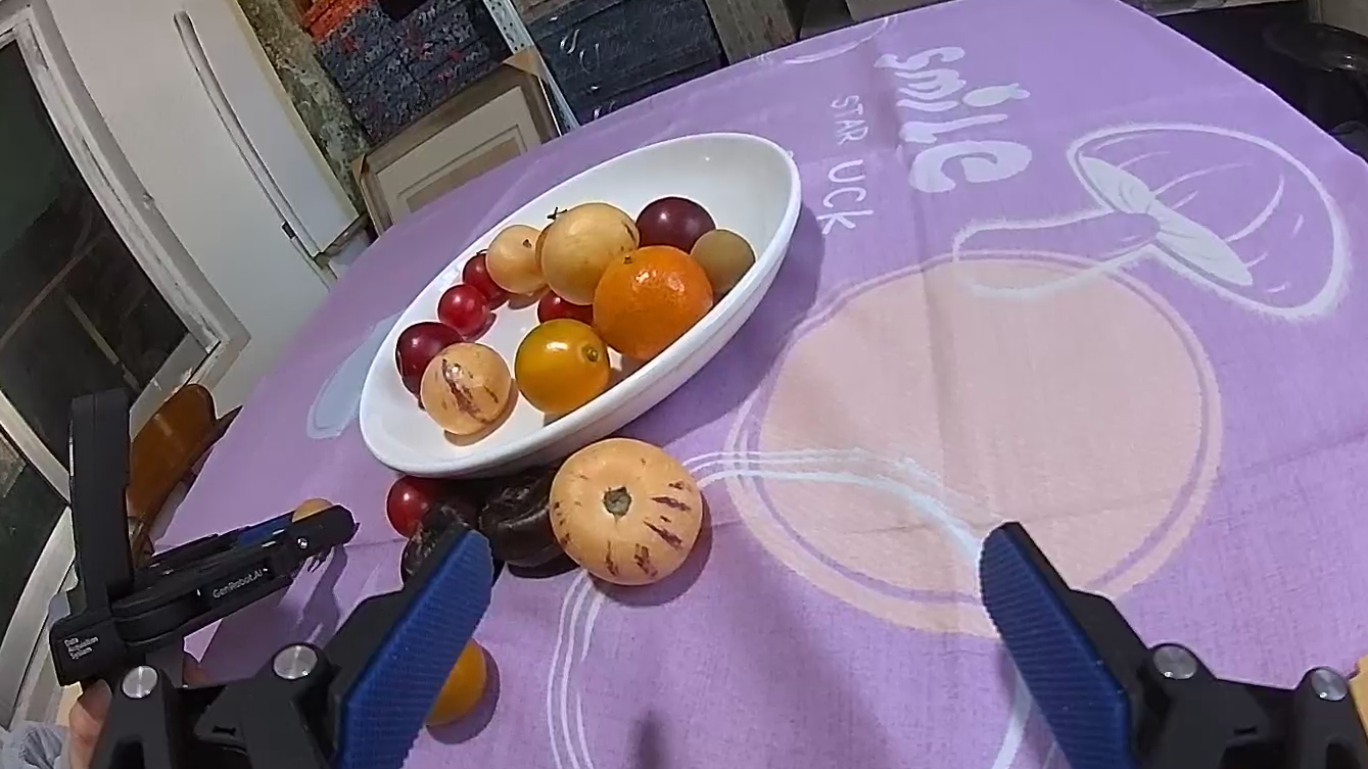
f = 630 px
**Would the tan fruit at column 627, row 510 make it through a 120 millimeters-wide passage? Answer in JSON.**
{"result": true}

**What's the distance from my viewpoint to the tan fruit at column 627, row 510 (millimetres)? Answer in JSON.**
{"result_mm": 182}

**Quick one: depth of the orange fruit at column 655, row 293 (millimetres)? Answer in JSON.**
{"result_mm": 239}

